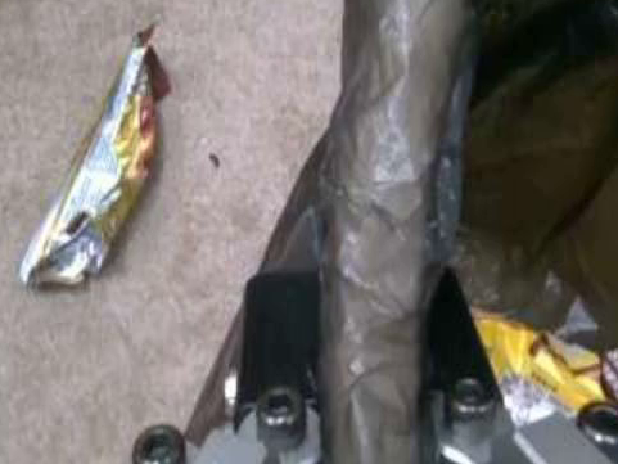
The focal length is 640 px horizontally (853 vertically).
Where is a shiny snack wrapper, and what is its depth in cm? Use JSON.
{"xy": [108, 170], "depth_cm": 48.5}
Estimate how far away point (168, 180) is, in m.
0.517
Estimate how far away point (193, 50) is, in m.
0.601
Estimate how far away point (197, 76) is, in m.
0.582
